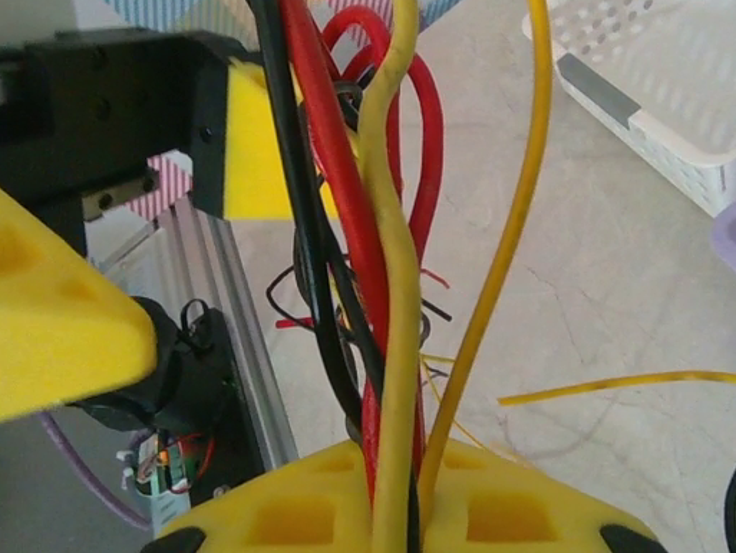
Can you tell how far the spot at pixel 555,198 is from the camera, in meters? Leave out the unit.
0.429

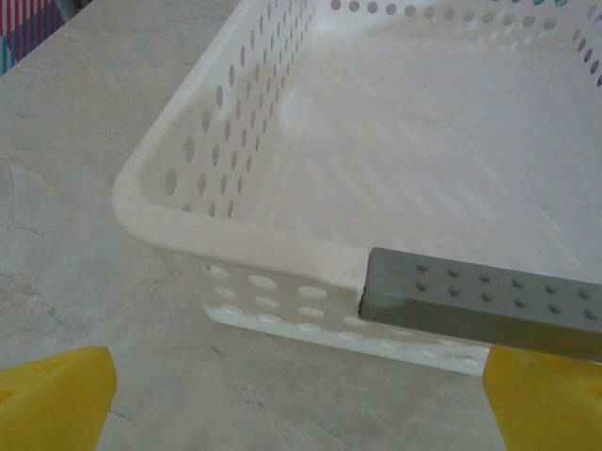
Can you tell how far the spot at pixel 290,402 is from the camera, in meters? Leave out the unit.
0.139

